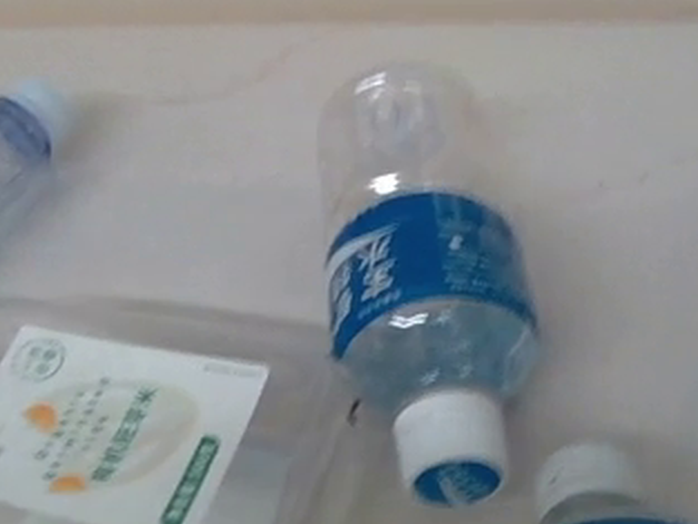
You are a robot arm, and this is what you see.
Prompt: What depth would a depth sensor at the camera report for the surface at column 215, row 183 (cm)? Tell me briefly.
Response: 39.3 cm, roughly.

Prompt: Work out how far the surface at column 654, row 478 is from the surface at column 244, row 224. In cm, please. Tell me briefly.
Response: Just about 19.2 cm.

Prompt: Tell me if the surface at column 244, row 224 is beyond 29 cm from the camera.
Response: yes

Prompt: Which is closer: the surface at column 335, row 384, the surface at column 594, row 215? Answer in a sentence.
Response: It's the surface at column 335, row 384.

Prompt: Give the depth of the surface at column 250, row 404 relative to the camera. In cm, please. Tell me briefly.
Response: Maybe 24.2 cm.

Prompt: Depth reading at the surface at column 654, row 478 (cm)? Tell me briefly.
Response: Maybe 26.8 cm.

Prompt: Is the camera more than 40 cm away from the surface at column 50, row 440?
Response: no

